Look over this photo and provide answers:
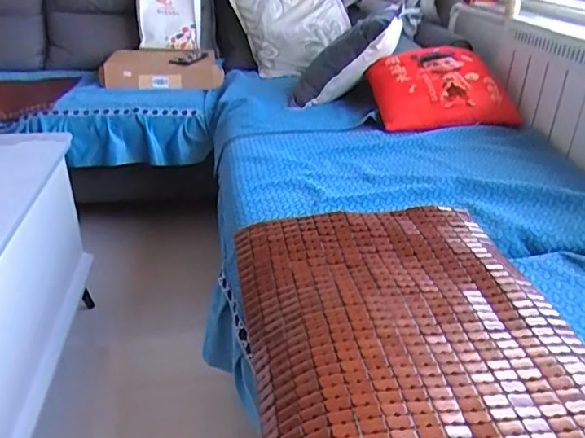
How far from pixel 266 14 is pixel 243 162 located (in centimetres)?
99.5

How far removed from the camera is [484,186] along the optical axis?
1.073 m

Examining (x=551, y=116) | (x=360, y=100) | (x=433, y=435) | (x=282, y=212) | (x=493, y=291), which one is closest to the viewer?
(x=433, y=435)

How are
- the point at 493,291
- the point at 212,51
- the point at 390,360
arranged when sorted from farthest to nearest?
the point at 212,51 → the point at 493,291 → the point at 390,360

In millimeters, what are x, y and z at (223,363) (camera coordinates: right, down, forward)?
(-127, 266, 991)

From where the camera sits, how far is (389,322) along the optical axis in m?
0.706

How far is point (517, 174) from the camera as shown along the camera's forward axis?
44.70 inches

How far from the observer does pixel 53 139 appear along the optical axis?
1386mm

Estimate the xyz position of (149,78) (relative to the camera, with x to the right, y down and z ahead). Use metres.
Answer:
(-0.502, -0.493, 1.890)

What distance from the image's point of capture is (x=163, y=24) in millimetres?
2196

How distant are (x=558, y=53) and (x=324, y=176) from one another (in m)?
0.707

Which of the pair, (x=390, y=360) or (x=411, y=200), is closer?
(x=390, y=360)

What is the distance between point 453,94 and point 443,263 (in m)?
0.737

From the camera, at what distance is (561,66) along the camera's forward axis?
4.356ft

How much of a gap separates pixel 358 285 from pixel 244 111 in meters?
0.881

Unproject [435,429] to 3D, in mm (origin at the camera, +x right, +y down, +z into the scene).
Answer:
(147, 217, 555)

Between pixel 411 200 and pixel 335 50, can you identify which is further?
pixel 335 50

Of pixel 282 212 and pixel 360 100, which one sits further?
pixel 360 100

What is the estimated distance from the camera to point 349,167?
1175 mm

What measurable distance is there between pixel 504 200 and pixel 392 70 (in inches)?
24.42

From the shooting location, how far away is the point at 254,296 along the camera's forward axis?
0.833 meters

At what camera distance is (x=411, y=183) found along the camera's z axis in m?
1.088

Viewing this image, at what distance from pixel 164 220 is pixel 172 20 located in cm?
79.6
